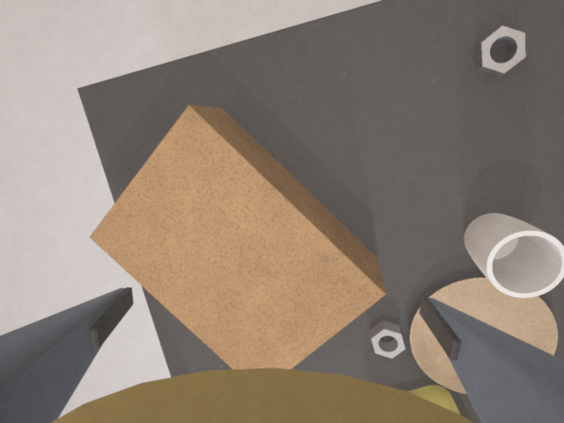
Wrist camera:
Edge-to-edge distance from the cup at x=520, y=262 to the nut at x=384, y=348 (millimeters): 106
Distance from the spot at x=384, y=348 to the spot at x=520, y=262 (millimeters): 161
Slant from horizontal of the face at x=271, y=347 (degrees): 0
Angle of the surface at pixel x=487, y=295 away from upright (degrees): 90
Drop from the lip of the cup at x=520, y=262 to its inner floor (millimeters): 63
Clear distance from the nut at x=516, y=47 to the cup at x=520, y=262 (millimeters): 123
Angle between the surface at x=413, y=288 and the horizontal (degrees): 0
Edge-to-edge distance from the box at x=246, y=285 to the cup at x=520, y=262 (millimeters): 82
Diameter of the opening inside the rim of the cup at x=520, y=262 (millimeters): 50
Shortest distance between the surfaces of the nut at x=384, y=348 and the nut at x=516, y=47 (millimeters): 264
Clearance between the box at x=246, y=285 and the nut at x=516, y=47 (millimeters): 184
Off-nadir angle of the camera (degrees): 18
